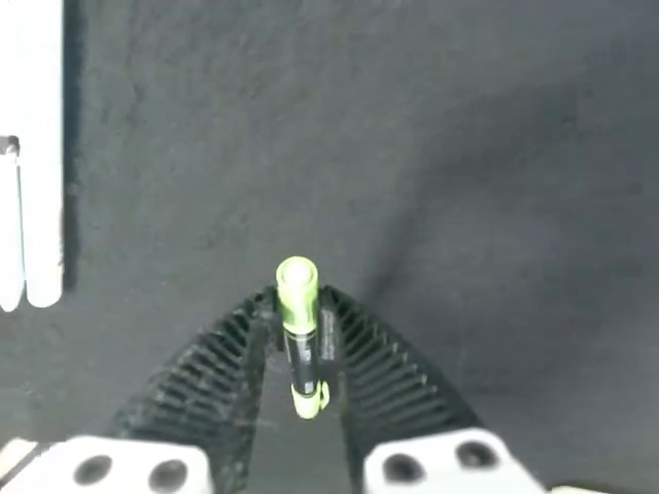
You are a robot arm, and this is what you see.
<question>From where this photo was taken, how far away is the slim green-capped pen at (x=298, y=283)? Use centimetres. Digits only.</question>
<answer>11.8</answer>
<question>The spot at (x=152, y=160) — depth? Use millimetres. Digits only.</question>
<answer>176</answer>
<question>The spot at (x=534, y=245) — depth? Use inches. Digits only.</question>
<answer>7.3</answer>
